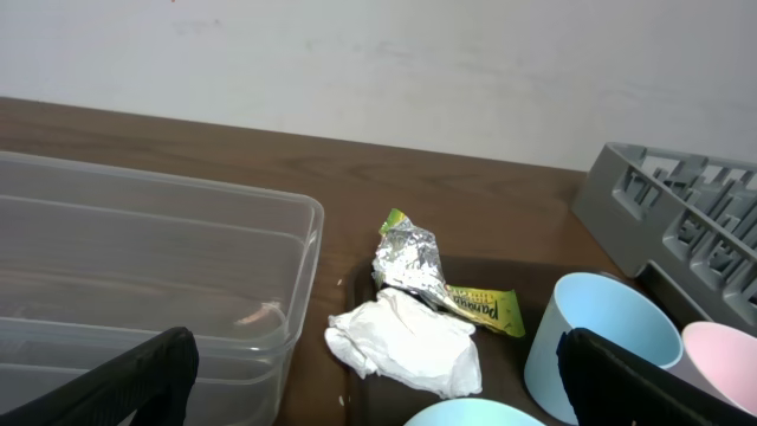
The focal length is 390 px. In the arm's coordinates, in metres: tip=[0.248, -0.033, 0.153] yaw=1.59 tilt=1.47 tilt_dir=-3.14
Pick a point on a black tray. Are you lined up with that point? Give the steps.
Black tray: pixel (385, 402)
Spot straight below the gripper: below the picture
Error right in the picture ≈ 0.033 m
Error up in the picture ≈ 0.086 m
Picture right, in the arm's axes = (cos(yaw), sin(yaw)) = (cos(1.59), sin(1.59)) = (-0.019, 1.000)
Picture up, in the arm's axes = (-sin(yaw), cos(yaw)) = (-1.000, -0.019)
Move = error right × picture right + error up × picture up = 0.033 × (-0.019, 1.000) + 0.086 × (-1.000, -0.019) = (-0.087, 0.031) m
New position = tip + move = (0.248, -0.033) + (-0.087, 0.031) = (0.161, -0.002) m
Distance to move = √((-0.087)² + 0.031²) = 0.092 m
Lined up (within 0.02 m)? 0.092 ≥ 0.02, so no
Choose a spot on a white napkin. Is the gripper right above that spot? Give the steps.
White napkin: pixel (398, 341)
Spot straight below the gripper: below the picture
Error right in the picture ≈ 0.037 m
Error up in the picture ≈ 0.121 m
Picture right, in the arm's axes = (cos(yaw), sin(yaw)) = (cos(1.59), sin(1.59)) = (-0.019, 1.000)
Picture up, in the arm's axes = (-sin(yaw), cos(yaw)) = (-1.000, -0.019)
Move = error right × picture right + error up × picture up = 0.037 × (-0.019, 1.000) + 0.121 × (-1.000, -0.019) = (-0.122, 0.035) m
New position = tip + move = (0.248, -0.033) + (-0.122, 0.035) = (0.126, 0.002) m
Distance to move = √((-0.122)² + 0.035²) = 0.127 m
Lined up (within 0.02 m)? 0.127 ≥ 0.02, so no
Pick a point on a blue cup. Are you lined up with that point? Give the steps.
Blue cup: pixel (595, 303)
Spot straight below the gripper: below the picture
Error right in the picture ≈ 0.172 m
Error up in the picture ≈ 0.136 m
Picture right, in the arm's axes = (cos(yaw), sin(yaw)) = (cos(1.59), sin(1.59)) = (-0.019, 1.000)
Picture up, in the arm's axes = (-sin(yaw), cos(yaw)) = (-1.000, -0.019)
Move = error right × picture right + error up × picture up = 0.172 × (-0.019, 1.000) + 0.136 × (-1.000, -0.019) = (-0.139, 0.169) m
New position = tip + move = (0.248, -0.033) + (-0.139, 0.169) = (0.109, 0.136) m
Distance to move = √((-0.139)² + 0.169²) = 0.219 m
Lined up (within 0.02 m)? 0.219 ≥ 0.02, so no
